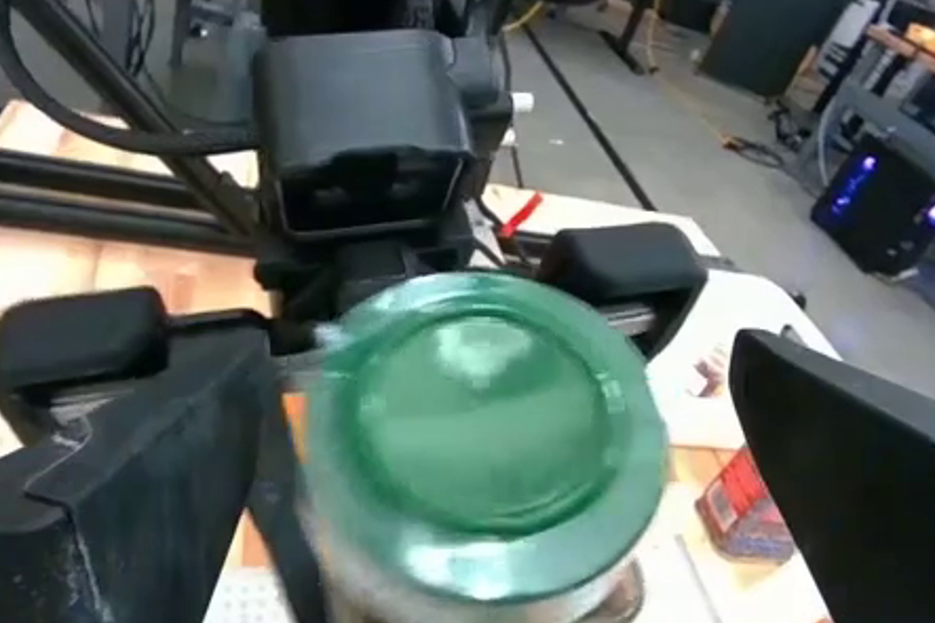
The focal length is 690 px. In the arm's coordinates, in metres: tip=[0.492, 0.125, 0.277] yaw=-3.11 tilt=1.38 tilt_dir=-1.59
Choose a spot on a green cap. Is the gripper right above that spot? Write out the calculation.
Green cap: at (488, 410)
Going straight down, the gripper lands at: (520, 364)
Gap right in the picture ≈ -0.009 m
Gap up in the picture ≈ -0.019 m
Picture right, in the arm's axes = (cos(yaw), sin(yaw)) = (cos(-3.11), sin(-3.11)) = (-1.000, -0.032)
Picture up, in the arm's axes = (-sin(yaw), cos(yaw)) = (0.032, -1.000)
Move = gap right * picture right + gap up * picture up = -0.009 * (-1.000, -0.032) + (-0.019) * (0.032, -1.000) = (0.008, 0.019) m
New position = tip + move = (0.492, 0.125) + (0.008, 0.019) = (0.500, 0.144) m
Length of the move = sqrt(0.008^2 + 0.019^2) = 0.021 m
Lined up (within 0.02 m)? 0.021 >= 0.02, so no
